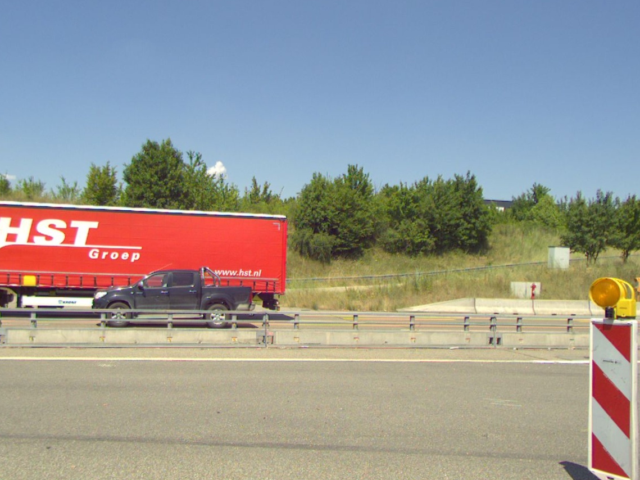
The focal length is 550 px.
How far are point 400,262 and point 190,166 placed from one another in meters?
20.2

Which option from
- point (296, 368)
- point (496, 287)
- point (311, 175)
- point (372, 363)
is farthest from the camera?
point (311, 175)

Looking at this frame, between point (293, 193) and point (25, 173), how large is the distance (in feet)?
79.5

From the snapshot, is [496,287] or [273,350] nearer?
[273,350]

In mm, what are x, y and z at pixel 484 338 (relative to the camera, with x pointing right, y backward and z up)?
(4134, -14683, -2434)

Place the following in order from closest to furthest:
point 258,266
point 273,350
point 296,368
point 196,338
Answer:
point 296,368
point 273,350
point 196,338
point 258,266

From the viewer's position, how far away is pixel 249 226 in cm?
2080

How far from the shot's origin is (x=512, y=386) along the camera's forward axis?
8161 mm

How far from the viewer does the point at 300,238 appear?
21.4 metres

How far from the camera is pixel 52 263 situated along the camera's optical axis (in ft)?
61.1

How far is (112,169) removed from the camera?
43407 millimetres

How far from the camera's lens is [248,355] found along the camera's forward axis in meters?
10.1

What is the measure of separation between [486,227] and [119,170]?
37556 millimetres

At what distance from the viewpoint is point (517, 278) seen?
122 ft

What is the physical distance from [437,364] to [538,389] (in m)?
2.15

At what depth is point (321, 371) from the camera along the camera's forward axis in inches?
339

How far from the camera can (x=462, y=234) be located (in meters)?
57.6

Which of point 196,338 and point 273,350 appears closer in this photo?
point 273,350

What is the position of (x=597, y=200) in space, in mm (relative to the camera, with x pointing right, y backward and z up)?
(19394, -42358, 2556)

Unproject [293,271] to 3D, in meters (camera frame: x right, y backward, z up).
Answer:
(-1.07, -21.24, -1.17)

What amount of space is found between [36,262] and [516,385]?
16403mm

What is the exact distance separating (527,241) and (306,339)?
55611mm

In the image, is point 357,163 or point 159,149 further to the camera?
point 357,163
